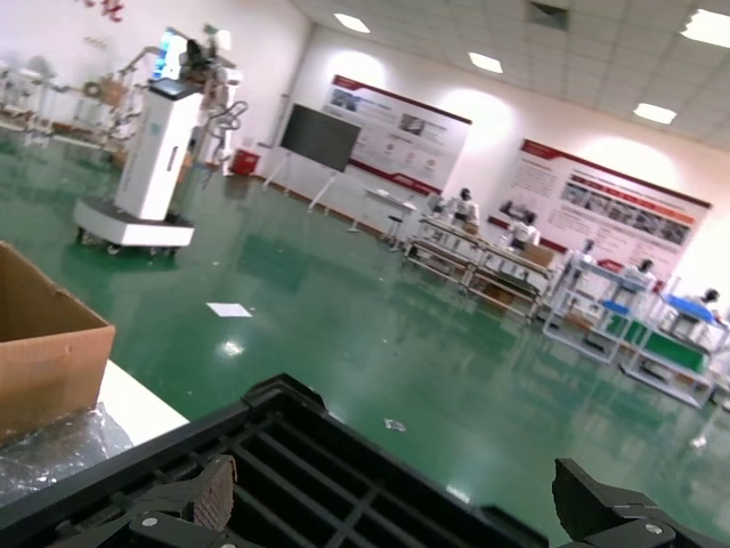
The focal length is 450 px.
For this image, determine the depth of the tall white machine at (154, 154). Give it in cm. Answer: 289
For this image, determine the depth of the spot at pixel (619, 126). Give it in cm. Answer: 697
For this image, determine the depth of the spot at pixel (88, 388). Give it in cm. Answer: 49
For this image, determine the depth of the spot at pixel (225, 300). Give it in cm. Answer: 297
For this image, determine the depth of the spot at pixel (160, 209). Give it in cm. Answer: 309
For this image, determine the depth of the spot at pixel (295, 308). Give it in cm. Answer: 336
What distance separates the spot at pixel (169, 40) from the camera, in cm? Answer: 626
How far is the tall white machine at (154, 154) located from the spot at pixel (169, 40), in cm? Answer: 446
